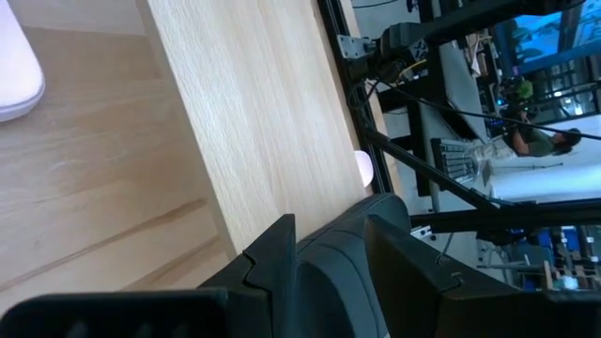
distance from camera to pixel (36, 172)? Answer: 9.5in.
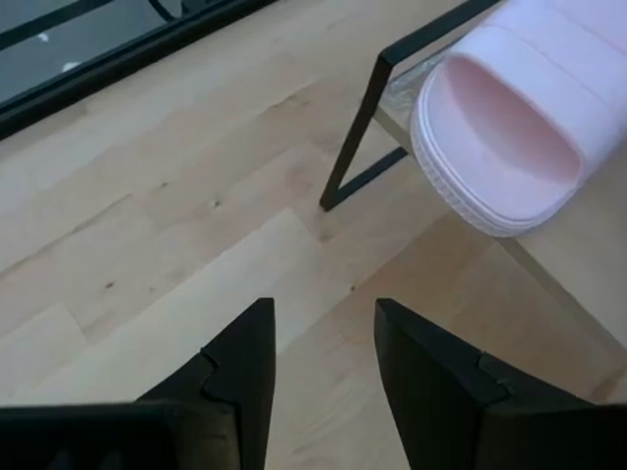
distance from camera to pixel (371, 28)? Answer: 19.0in.
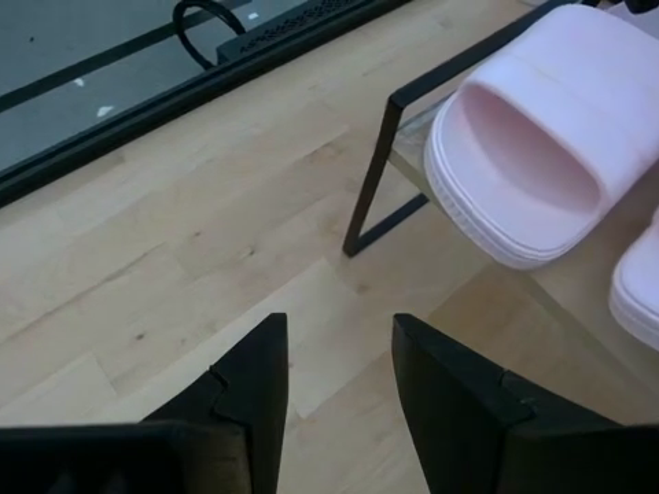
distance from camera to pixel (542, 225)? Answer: 8.6in.
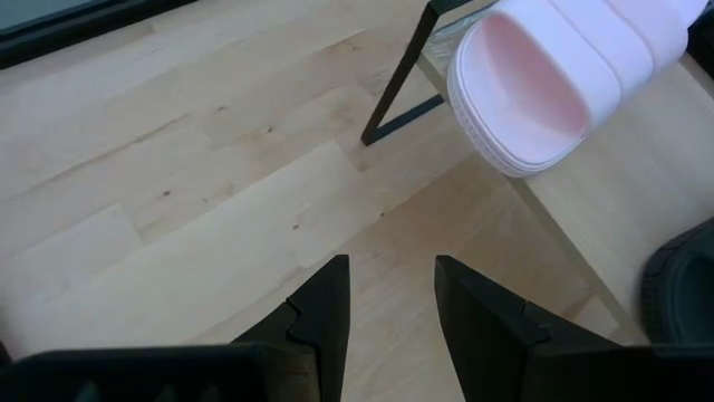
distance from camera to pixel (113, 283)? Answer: 11.4in.
